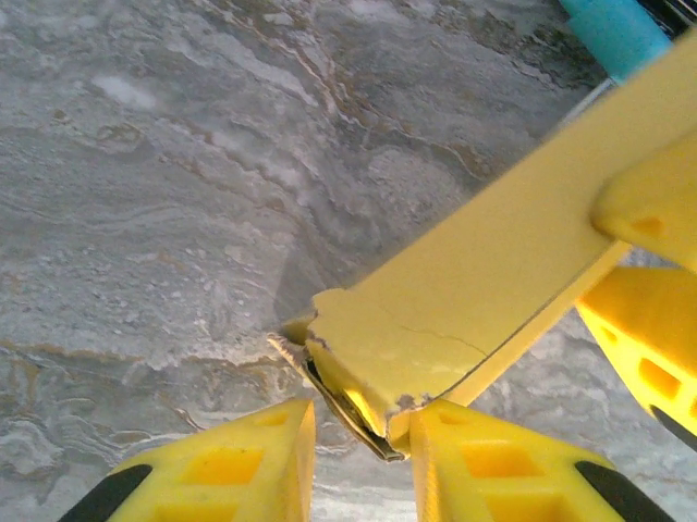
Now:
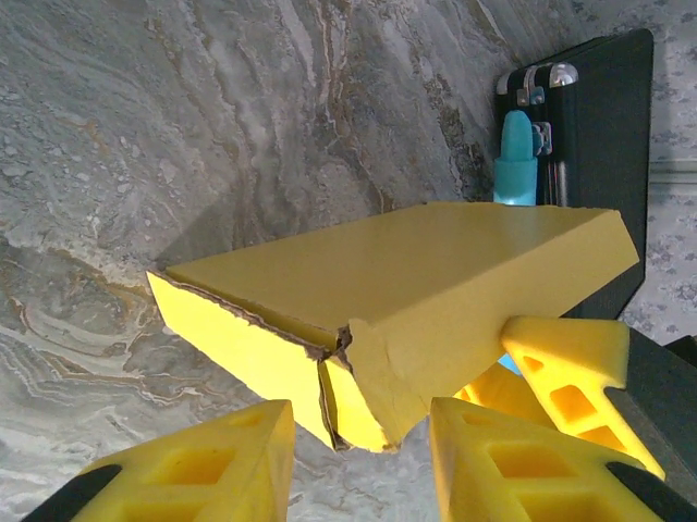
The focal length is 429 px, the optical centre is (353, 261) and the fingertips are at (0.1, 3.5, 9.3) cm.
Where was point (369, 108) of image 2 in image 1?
[384, 83]
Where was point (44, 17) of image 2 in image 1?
[99, 203]
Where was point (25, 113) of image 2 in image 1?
[119, 273]
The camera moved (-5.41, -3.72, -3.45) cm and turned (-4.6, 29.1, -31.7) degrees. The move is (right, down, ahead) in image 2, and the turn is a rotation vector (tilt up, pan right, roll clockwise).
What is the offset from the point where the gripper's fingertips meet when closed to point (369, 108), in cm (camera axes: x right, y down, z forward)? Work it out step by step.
Same point in image 1: (384, 83)
Lens distortion: small
With the camera's turn undone = (384, 83) rotated by (4.6, -29.1, 31.7) degrees = (275, 20)
Parallax in x = 275 − 369 = -94 px
Pixels from centre = 275 − 353 = -78 px
Depth = (focal length × move right − pixels from centre × move ahead) ÷ parallax = (429 × (-5.41) − (-78) × (-3.45)) ÷ (-94) = (-2320.89 − 269.1) ÷ (-94) = -2589.99 ÷ (-94) = 27.6 cm
Right of the camera = (x − centre x) × depth ÷ focal length = (369 − 353) × 27.6 ÷ 429 = 1.0 cm
Down from the camera = (y − centre y) × depth ÷ focal length = (108 − 261) × 27.6 ÷ 429 = -9.8 cm
From the fingertips = (right, down, depth) − fingertips = (1.0, -9.8, 27.6) − (0.1, 3.5, 9.3) = (0.9, -13.3, 18.3) cm
Between the fingers? no
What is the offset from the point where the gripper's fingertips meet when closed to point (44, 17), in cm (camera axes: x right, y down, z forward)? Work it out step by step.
Same point in image 1: (99, 203)
Lens distortion: small
With the camera's turn undone = (99, 203) rotated by (4.6, -29.1, 31.7) degrees = (-224, -176)
Parallax in x = -224 − 44 = -268 px
Pixels from centre = -224 − 353 = -577 px
Depth = (focal length × move right − pixels from centre × move ahead) ÷ parallax = (429 × (-5.41) − (-577) × (-3.45)) ÷ (-268) = (-2320.89 − 1990.65) ÷ (-268) = -4311.54 ÷ (-268) = 16.1 cm
Right of the camera ≈ -11.8 cm
Down from the camera ≈ -9.3 cm
From the fingertips = (right, down, depth) − fingertips = (-11.8, -9.3, 16.1) − (0.1, 3.5, 9.3) = (-11.9, -12.8, 6.8) cm
Between the fingers? no
